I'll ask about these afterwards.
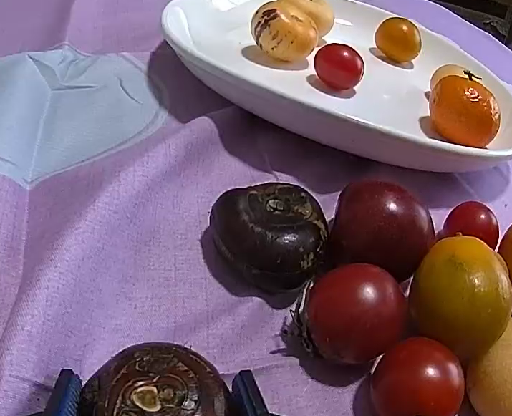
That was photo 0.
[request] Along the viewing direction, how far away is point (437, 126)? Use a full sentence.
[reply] Point (437, 126) has a depth from the camera of 25.3 centimeters.
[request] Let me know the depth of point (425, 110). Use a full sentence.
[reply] From where the picture was taken, point (425, 110) is about 28.7 centimeters away.
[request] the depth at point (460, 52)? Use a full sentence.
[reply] The z-distance from the camera to point (460, 52) is 34.0 centimeters.
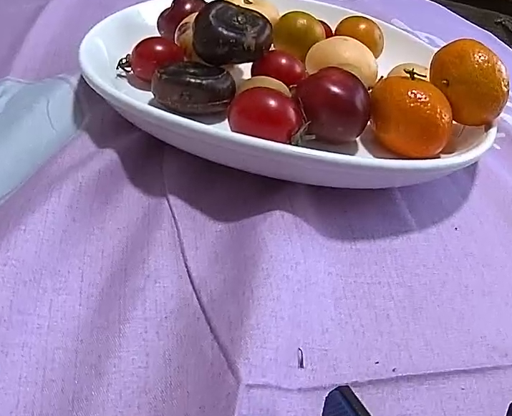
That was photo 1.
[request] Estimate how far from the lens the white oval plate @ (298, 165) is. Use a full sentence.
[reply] The estimated depth of the white oval plate @ (298, 165) from the camera is 17.0 centimeters.
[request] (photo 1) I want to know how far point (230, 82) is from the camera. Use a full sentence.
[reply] Measured from the camera, point (230, 82) is 22.6 centimeters away.
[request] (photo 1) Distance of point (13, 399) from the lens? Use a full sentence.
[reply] Point (13, 399) lies at roughly 11.4 centimeters from the camera.
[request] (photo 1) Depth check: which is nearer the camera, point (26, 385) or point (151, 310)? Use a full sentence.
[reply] In the depth comparison of point (26, 385) and point (151, 310), the closer one is point (26, 385).
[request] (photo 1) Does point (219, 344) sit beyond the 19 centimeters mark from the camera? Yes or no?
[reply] no
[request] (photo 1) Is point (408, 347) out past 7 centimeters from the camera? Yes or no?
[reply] yes
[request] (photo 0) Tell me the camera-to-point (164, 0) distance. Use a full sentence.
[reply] Point (164, 0) appears at a camera distance of 40.6 centimeters.
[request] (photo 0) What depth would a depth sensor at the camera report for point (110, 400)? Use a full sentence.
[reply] Point (110, 400) lies at roughly 9.6 centimeters from the camera.
